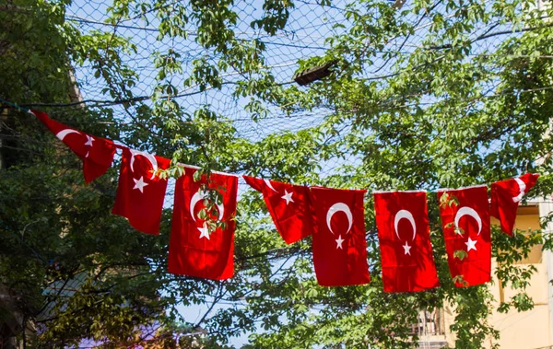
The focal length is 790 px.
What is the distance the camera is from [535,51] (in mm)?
7875

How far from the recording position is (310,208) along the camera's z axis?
7.61m

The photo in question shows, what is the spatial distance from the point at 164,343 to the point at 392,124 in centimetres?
356

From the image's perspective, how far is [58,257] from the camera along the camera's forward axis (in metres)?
7.84

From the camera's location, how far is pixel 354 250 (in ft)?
25.1

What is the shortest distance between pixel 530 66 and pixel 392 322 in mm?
3690

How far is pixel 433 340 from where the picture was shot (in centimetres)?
1841

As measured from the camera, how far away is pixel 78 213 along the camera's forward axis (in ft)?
26.0

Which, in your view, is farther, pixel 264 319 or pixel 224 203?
pixel 264 319

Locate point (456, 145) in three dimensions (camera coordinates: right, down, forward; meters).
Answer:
(1.96, -0.32, 8.55)

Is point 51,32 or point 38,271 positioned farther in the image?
point 38,271

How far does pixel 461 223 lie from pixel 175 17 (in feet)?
12.2

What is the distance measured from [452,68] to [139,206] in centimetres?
325

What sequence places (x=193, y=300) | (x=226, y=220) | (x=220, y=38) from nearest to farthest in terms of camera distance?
(x=220, y=38) < (x=226, y=220) < (x=193, y=300)

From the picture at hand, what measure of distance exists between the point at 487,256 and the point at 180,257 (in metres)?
3.21

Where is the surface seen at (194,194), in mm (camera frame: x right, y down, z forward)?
(-723, 180, 6977)

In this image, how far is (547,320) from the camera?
56.0ft

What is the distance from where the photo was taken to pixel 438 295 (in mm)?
9711

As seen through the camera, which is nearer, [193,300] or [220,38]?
[220,38]

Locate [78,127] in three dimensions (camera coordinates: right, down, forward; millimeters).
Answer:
(-1908, -454, 7602)

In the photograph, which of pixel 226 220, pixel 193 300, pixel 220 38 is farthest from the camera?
pixel 193 300

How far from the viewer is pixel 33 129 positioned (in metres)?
8.04

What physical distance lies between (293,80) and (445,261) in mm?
3252
